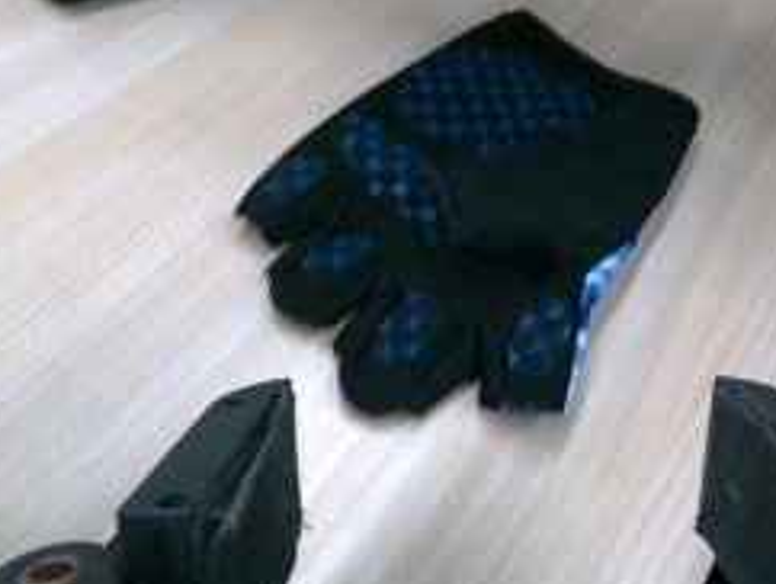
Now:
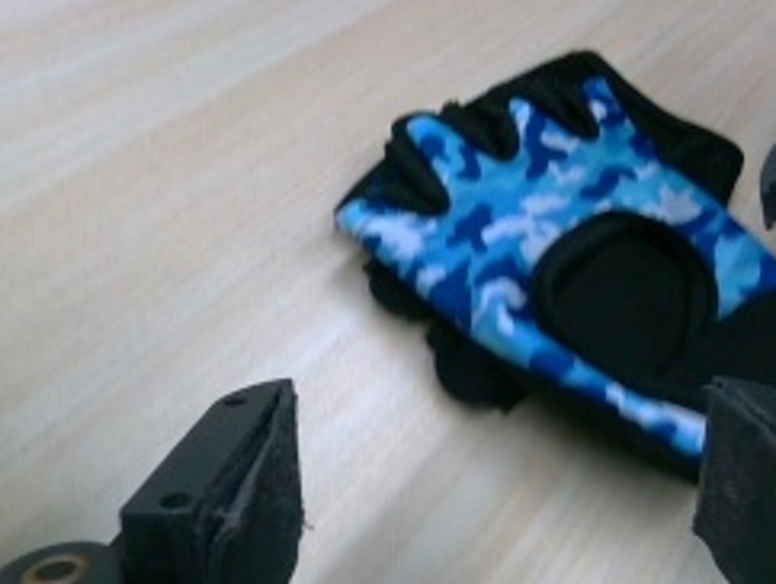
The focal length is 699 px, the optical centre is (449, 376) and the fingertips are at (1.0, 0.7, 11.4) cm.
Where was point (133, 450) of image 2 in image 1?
[27, 473]
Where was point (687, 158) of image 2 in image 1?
[632, 118]
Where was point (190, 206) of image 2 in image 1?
[90, 211]
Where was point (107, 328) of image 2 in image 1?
[0, 349]
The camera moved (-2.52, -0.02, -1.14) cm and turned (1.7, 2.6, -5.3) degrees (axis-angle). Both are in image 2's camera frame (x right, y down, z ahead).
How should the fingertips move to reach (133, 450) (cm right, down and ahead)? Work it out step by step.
Same point in image 1: (27, 473)
Lens distortion: small
Corrected for the turn = (27, 473) rotated by (-1.7, -2.6, 5.3) degrees = (-28, 455)
Parallax in x = -28 - 133 = -161 px
Pixels from centre = -28 - 449 = -477 px
Depth = (focal length * move right - pixels from centre * move ahead) / parallax = (699 * (-2.52) - (-477) * (-1.14)) / (-161) = (-1761.48 - 543.78) / (-161) = -2305.26 / (-161) = 14.3 cm
Right of the camera = (x - centre x) * depth / focal length = (133 - 449) * 14.3 / 699 = -6.5 cm
Down from the camera = (y - centre y) * depth / focal length = (450 - 376) * 14.3 / 699 = 1.5 cm
Offset = (right, down, depth) - fingertips = (-6.5, 1.5, 14.3) - (1.0, 0.7, 11.4) = (-7.5, 0.8, 2.9) cm
Between the fingers? no
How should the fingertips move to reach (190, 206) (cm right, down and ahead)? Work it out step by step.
Same point in image 1: (90, 211)
Lens distortion: small
Corrected for the turn = (90, 211) rotated by (-1.7, -2.6, 5.3) degrees = (68, 195)
Parallax in x = 68 - 190 = -122 px
Pixels from centre = 68 - 449 = -381 px
Depth = (focal length * move right - pixels from centre * move ahead) / parallax = (699 * (-2.52) - (-381) * (-1.14)) / (-122) = (-1761.48 - 434.34) / (-122) = -2195.82 / (-122) = 18.0 cm
Right of the camera = (x - centre x) * depth / focal length = (190 - 449) * 18.0 / 699 = -6.7 cm
Down from the camera = (y - centre y) * depth / focal length = (206 - 376) * 18.0 / 699 = -4.4 cm
Offset = (right, down, depth) - fingertips = (-6.7, -4.4, 18.0) - (1.0, 0.7, 11.4) = (-7.7, -5.1, 6.6) cm
Between the fingers? no
